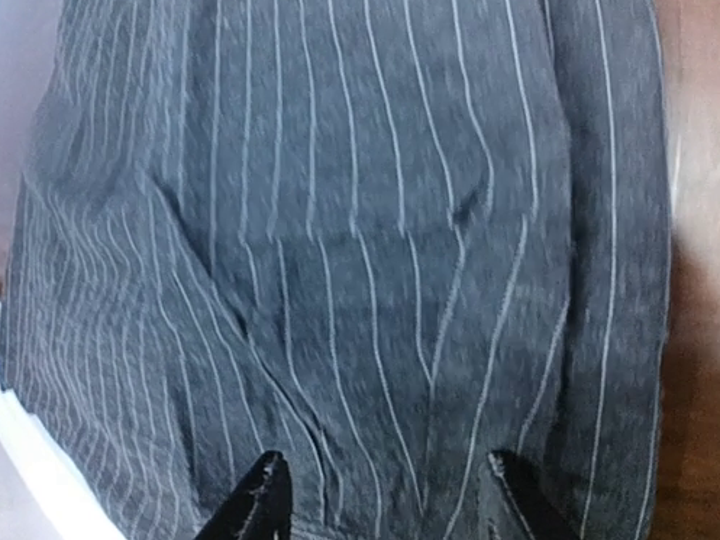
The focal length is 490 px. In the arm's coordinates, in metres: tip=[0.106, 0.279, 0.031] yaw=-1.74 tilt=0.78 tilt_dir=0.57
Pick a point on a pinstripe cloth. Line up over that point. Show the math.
Pinstripe cloth: at (342, 225)
Going straight down, the gripper lands at: (419, 457)
Error right in the picture ≈ -0.017 m
Error up in the picture ≈ 0.055 m
Picture right, in the arm's axes = (cos(yaw), sin(yaw)) = (cos(-1.74), sin(-1.74)) = (-0.168, -0.986)
Picture up, in the arm's axes = (-sin(yaw), cos(yaw)) = (0.986, -0.168)
Move = error right × picture right + error up × picture up = -0.017 × (-0.168, -0.986) + 0.055 × (0.986, -0.168) = (0.057, 0.008) m
Goal = tip + move = (0.106, 0.279) + (0.057, 0.008) = (0.163, 0.287) m
Length of the move = √(0.057² + 0.008²) = 0.058 m
Lined up already (within 0.02 m)? 0.058 ≥ 0.02, so no
